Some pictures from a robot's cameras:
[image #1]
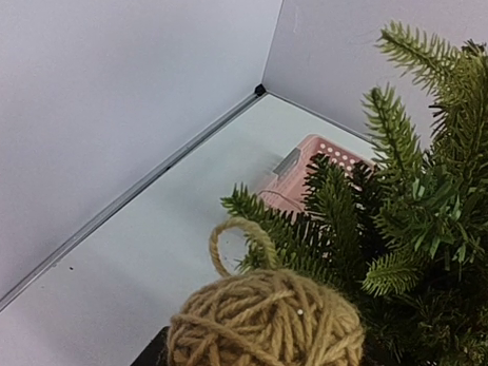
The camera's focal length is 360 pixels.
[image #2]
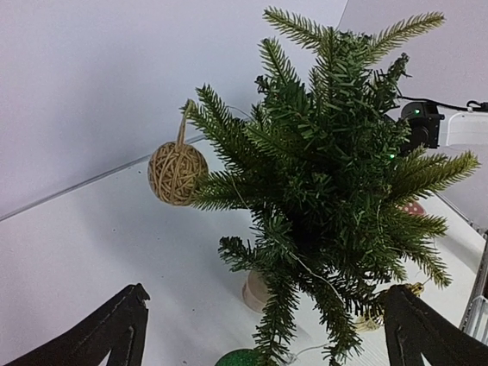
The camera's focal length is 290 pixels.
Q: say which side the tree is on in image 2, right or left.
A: Right.
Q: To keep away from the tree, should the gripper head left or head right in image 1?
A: Left.
